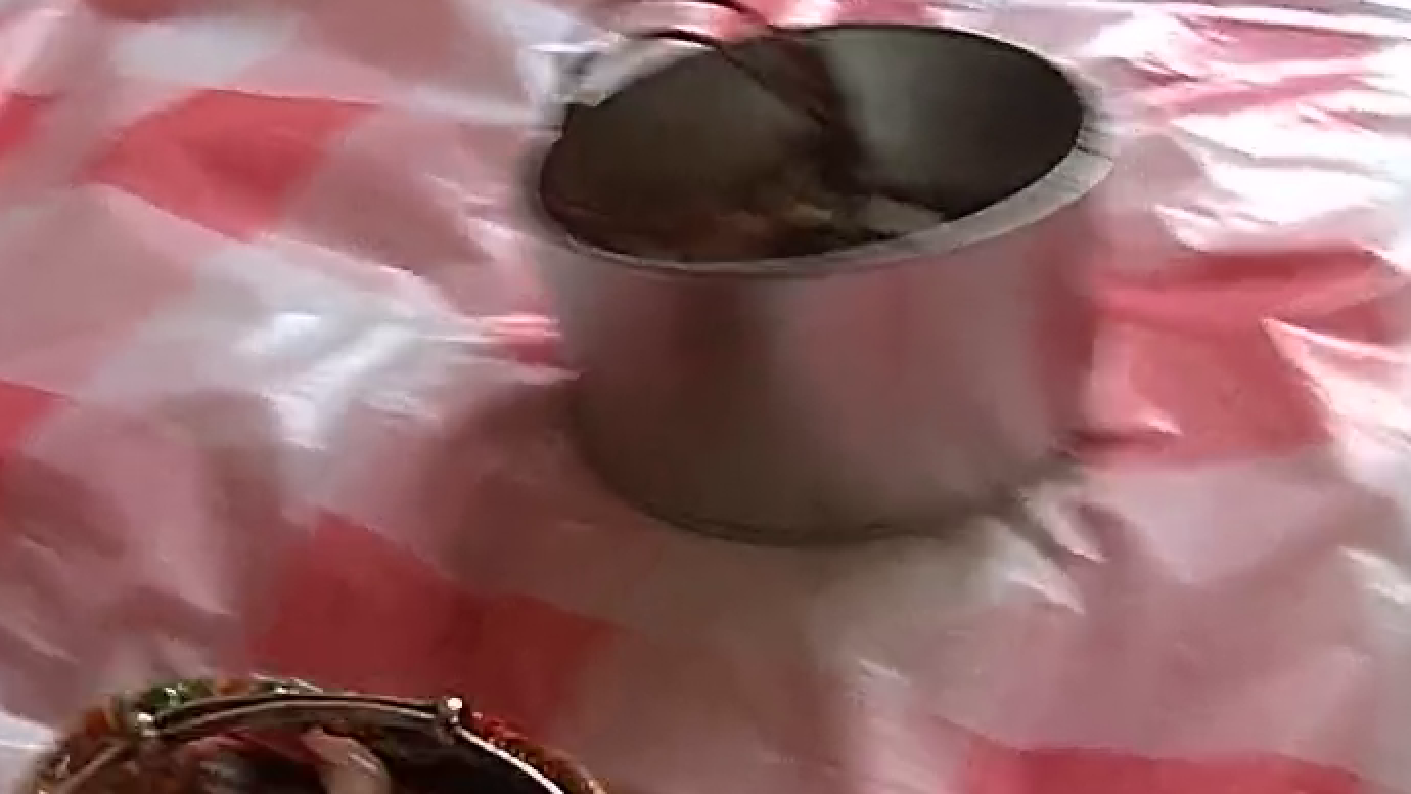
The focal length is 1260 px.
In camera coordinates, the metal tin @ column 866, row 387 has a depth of 17.4 cm.
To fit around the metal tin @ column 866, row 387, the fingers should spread 8.2 cm.
